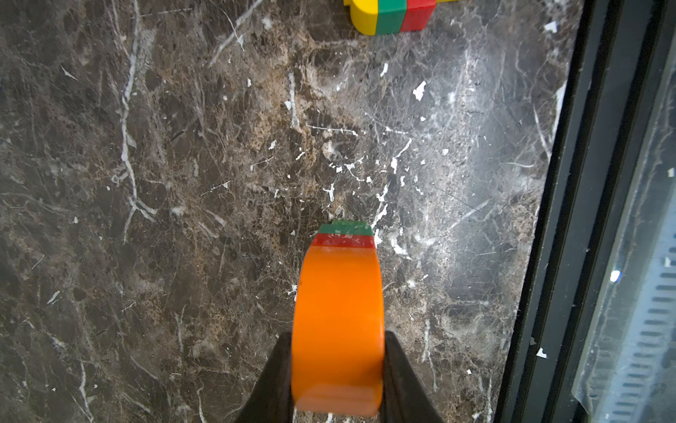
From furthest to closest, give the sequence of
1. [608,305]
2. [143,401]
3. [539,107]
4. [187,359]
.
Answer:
[143,401] > [187,359] > [608,305] > [539,107]

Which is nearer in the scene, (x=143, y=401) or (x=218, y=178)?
(x=218, y=178)

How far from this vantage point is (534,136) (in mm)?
197

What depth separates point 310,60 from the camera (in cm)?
20.0

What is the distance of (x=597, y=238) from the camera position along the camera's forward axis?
208 millimetres

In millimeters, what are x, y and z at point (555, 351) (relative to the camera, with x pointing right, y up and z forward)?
(217, -128, 231)

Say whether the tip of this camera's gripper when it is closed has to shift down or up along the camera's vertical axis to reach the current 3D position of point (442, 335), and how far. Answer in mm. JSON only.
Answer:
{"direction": "down", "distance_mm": 68}

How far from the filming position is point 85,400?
30.7 centimetres

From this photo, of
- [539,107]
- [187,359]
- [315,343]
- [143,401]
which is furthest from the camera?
[143,401]

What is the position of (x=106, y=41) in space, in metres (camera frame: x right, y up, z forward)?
(-0.206, 0.144, 0.212)

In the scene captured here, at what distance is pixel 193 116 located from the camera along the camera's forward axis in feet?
0.717

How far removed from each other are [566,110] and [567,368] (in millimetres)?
230

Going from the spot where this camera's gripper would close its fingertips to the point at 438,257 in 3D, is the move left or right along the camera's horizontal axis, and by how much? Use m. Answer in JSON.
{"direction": "right", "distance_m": 0.098}

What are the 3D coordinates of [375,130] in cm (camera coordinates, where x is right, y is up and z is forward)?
(3.5, 6.7, 20.7)

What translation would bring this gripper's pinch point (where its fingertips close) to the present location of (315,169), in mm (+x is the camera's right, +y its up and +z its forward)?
(-18, 88, 123)

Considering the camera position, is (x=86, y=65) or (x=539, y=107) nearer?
(x=539, y=107)

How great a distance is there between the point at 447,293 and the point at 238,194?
0.223 meters

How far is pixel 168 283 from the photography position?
0.848 feet

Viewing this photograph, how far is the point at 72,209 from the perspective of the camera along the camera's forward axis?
25.1 cm

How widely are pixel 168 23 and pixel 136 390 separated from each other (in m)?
0.388

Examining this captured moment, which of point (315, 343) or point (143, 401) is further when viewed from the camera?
point (143, 401)

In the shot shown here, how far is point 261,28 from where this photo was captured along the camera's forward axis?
0.650ft

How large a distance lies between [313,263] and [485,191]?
18.7 centimetres

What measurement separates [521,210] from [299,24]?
243 mm

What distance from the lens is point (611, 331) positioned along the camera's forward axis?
0.217 meters

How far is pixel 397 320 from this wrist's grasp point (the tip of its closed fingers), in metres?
0.169

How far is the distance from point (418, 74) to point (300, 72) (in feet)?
0.323
